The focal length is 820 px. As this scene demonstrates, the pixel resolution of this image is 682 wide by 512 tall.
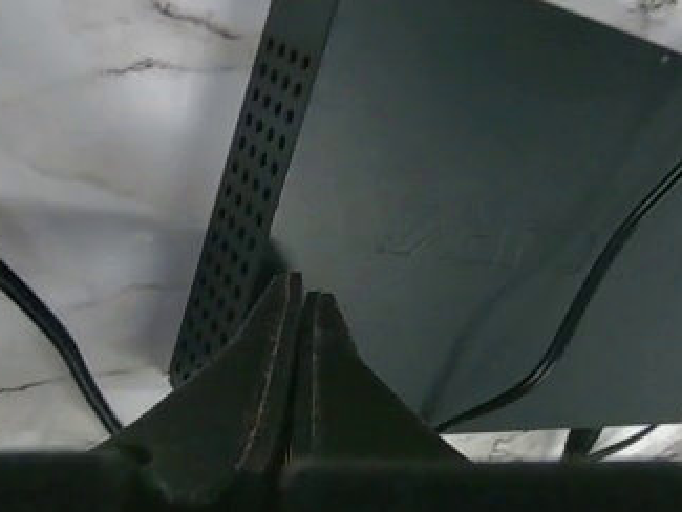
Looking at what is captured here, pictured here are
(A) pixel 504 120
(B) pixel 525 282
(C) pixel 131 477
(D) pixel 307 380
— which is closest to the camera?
(C) pixel 131 477

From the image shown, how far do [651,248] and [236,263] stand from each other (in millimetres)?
108

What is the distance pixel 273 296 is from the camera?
14.0cm

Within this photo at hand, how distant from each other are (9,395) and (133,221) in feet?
0.140

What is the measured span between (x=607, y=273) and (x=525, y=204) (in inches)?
1.48

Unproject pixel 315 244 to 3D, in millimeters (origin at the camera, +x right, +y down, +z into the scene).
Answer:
(-5, -2, 154)

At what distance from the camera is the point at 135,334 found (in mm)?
172

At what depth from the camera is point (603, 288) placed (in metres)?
0.201

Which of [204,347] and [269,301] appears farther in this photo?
[204,347]

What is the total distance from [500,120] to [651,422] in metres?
0.121

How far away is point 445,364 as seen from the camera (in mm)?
185

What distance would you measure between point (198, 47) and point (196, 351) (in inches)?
2.40

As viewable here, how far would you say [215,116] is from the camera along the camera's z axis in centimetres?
16.0

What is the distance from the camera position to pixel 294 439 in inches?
3.29

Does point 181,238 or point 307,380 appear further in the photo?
point 181,238

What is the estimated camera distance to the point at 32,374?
0.540 ft

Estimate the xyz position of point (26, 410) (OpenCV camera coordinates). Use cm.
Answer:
(-6.3, 3.1, 16.7)

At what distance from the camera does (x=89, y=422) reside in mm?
176

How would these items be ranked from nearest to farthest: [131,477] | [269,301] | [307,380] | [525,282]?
1. [131,477]
2. [307,380]
3. [269,301]
4. [525,282]

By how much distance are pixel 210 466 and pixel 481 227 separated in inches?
4.30

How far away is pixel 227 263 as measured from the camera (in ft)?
0.526

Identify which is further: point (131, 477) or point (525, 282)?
point (525, 282)

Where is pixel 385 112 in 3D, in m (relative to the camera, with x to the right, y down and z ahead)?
(0.008, -0.026, 0.149)
